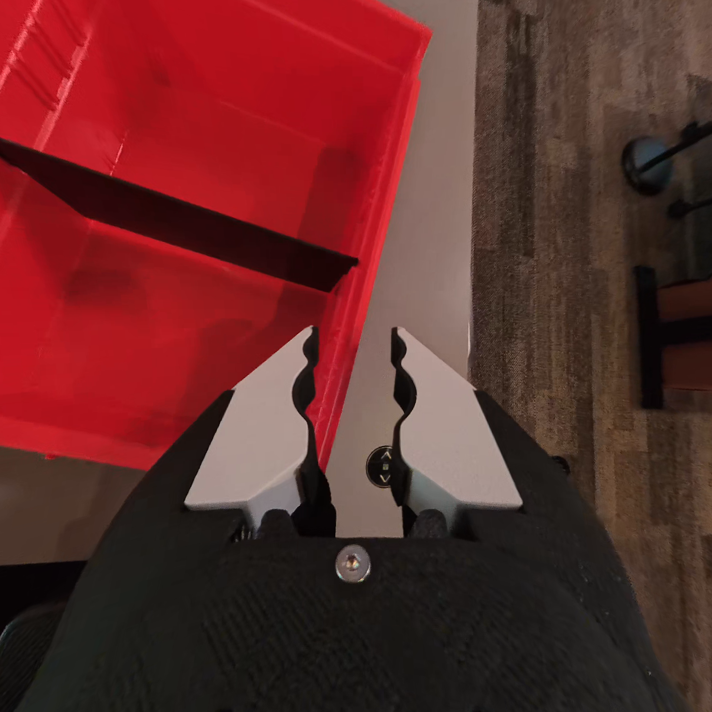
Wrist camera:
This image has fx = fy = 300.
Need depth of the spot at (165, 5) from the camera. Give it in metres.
0.193 m.
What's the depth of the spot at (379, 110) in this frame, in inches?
8.9 in.
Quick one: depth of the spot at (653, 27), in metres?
1.346 m.
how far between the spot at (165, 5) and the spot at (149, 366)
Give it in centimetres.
23.7 cm.
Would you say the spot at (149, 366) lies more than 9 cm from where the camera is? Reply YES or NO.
YES.
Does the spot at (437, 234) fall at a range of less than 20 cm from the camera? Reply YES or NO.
NO.
